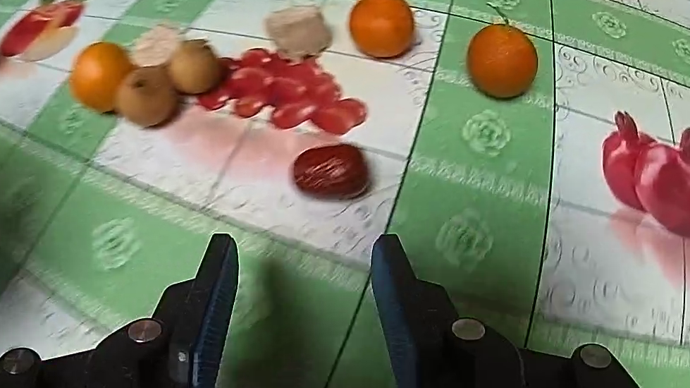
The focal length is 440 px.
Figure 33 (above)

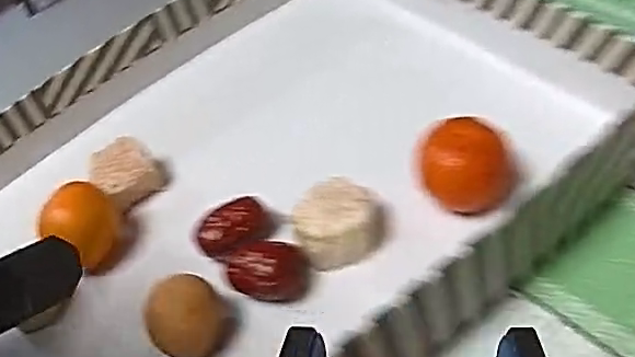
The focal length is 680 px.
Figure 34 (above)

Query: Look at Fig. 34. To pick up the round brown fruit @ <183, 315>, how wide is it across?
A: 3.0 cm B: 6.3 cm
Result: A
